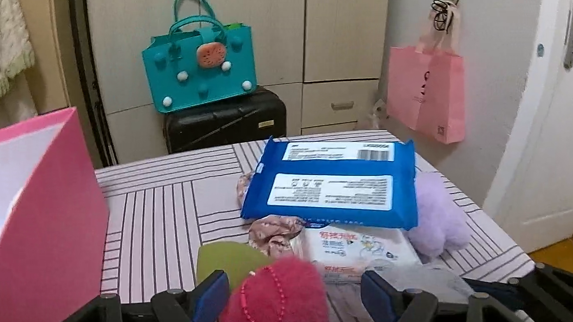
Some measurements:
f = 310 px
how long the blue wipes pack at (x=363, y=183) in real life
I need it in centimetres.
roughly 12.8 centimetres
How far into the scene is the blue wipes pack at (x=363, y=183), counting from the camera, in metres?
roughly 0.220 metres
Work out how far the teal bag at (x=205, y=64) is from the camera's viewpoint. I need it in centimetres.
roughly 70.7 centimetres
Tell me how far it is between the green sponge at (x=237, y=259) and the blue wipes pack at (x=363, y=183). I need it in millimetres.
roughly 104 millimetres
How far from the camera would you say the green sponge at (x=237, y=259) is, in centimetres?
roughly 18.5 centimetres
